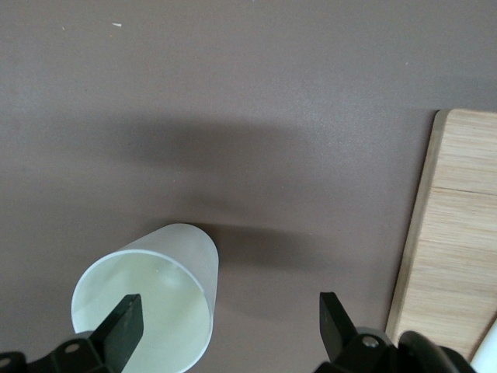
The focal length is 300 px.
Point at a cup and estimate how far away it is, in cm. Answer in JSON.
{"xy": [178, 324], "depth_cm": 19.1}
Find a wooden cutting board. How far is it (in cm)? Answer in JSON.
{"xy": [446, 289], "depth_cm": 21.0}
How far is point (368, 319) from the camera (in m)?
0.233
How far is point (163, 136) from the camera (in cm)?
21.9
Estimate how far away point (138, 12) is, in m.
0.206
